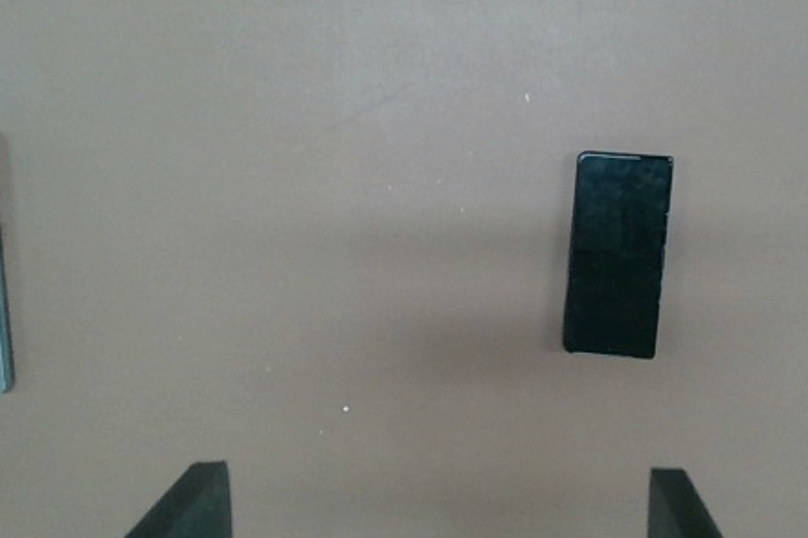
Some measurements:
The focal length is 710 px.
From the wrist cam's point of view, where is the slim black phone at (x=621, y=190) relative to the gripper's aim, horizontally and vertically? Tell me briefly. Adjust 11.2 cm to the right and 4.2 cm up.
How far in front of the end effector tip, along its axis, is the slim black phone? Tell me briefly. Roughly 38.1 cm ahead of the tips.
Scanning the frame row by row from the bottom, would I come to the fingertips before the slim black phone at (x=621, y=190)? Yes.
